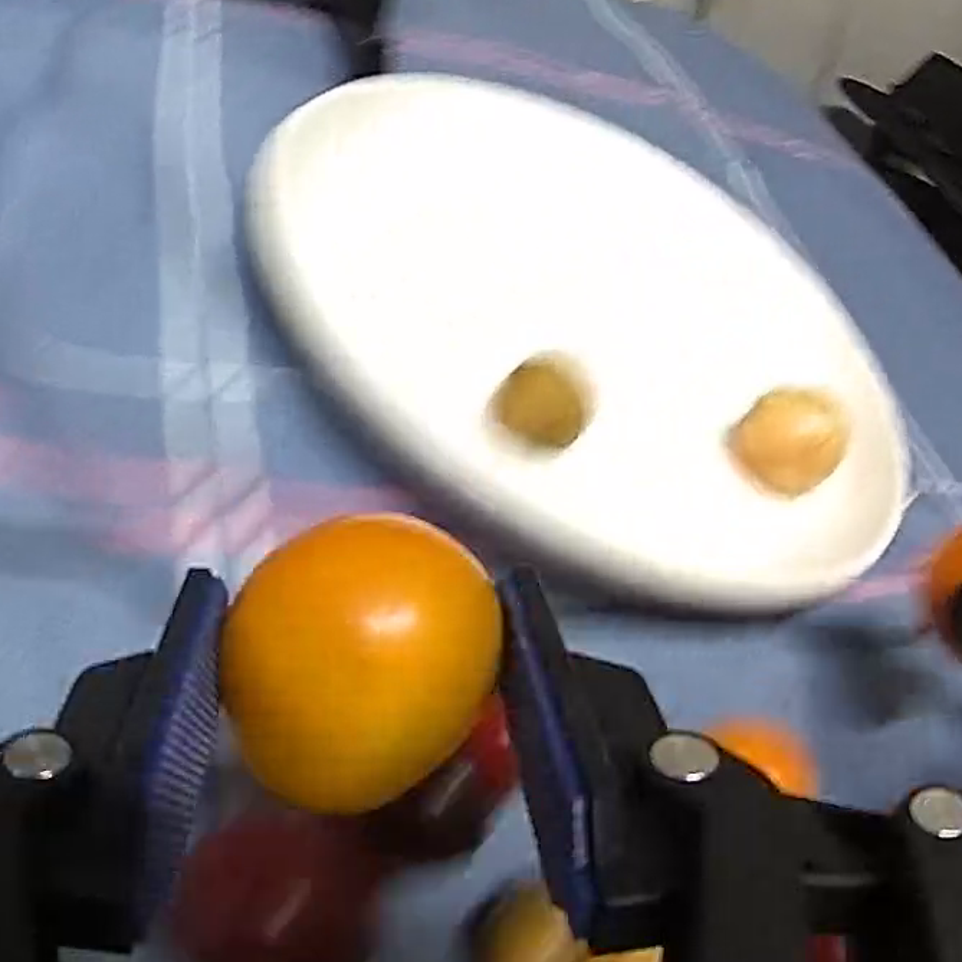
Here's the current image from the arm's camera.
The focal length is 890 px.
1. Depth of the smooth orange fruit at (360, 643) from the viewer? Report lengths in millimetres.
About 103 millimetres from the camera.
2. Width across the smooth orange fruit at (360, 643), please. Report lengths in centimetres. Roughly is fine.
Just about 4 centimetres.
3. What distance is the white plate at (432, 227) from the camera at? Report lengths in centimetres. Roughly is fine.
Roughly 33 centimetres.
